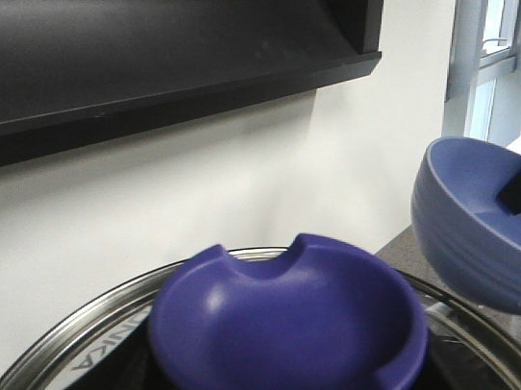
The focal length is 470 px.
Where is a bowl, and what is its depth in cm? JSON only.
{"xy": [299, 343], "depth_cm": 11.3}
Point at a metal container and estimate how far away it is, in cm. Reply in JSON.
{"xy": [463, 322], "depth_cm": 18.2}
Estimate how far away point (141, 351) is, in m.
0.104
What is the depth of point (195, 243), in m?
0.436
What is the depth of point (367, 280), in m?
0.122
